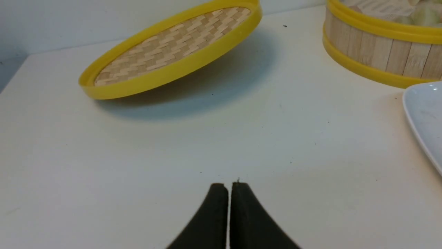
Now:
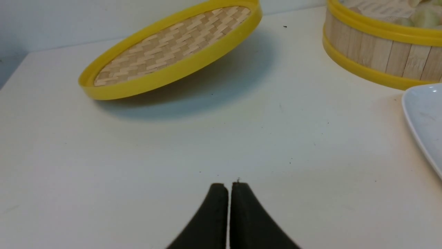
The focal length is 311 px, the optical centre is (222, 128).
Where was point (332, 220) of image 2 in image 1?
[333, 219]
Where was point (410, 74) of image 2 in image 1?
[410, 72]
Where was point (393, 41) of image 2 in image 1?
[393, 39]
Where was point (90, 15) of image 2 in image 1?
[90, 16]
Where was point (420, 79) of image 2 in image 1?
[421, 77]
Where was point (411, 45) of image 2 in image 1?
[411, 43]
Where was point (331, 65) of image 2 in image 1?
[331, 65]
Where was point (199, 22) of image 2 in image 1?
[199, 24]
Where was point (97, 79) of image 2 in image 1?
[97, 79]
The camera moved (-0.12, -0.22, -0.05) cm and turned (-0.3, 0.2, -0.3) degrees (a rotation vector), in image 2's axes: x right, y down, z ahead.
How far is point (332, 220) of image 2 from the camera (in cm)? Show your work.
In image 1: (333, 219)
Lens distortion: small
With the camera's turn undone = (333, 219) rotated by (0.3, -0.2, 0.3) degrees = (331, 218)
Parallax in y = 218 − 220 = -2 px, too small to triangulate
Depth by eye ≈ 24.4 cm
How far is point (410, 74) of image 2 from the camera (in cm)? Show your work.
In image 1: (410, 72)
Lens distortion: small
With the camera's turn undone = (410, 72) rotated by (0.3, -0.2, 0.3) degrees = (409, 71)
Parallax in y = 71 − 74 = -3 px, too small to triangulate
Depth by eye ≈ 34.4 cm
